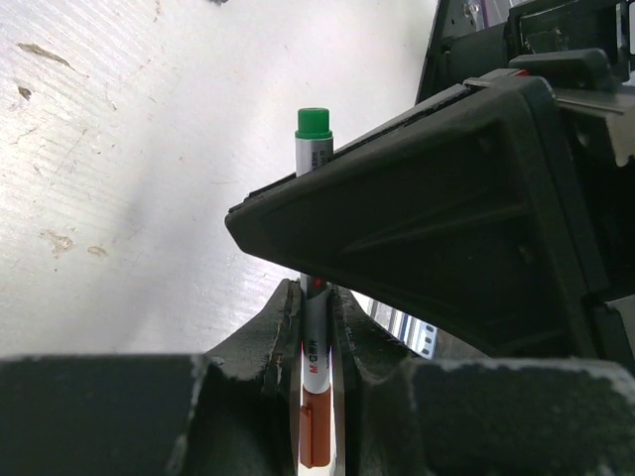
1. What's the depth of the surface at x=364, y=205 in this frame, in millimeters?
Around 97 millimeters.
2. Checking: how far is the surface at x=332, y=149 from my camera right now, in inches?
Close to 4.3 inches.
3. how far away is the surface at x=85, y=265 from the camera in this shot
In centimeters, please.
Roughly 14.8 centimeters from the viewpoint.
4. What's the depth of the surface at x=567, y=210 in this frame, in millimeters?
Around 77 millimeters.
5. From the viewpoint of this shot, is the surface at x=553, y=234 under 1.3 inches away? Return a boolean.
false
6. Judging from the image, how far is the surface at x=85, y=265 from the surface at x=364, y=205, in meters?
Approximately 0.114 meters.
